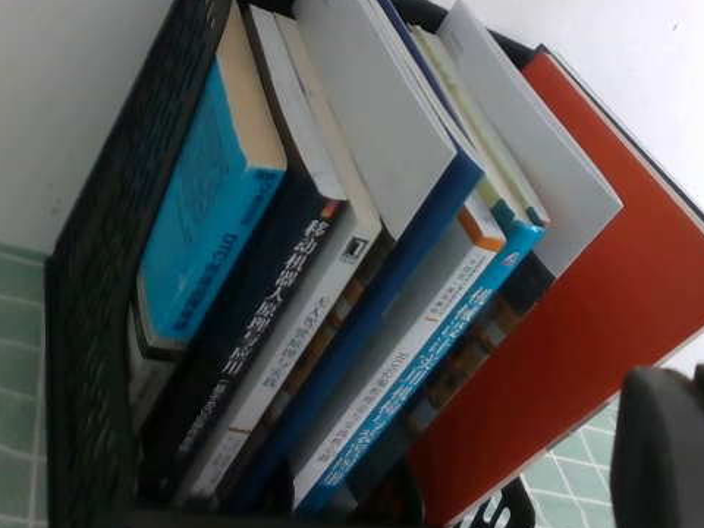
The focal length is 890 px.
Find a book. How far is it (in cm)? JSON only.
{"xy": [231, 166], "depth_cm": 40.8}
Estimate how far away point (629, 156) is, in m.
0.493
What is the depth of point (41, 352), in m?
0.590
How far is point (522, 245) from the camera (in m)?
0.395
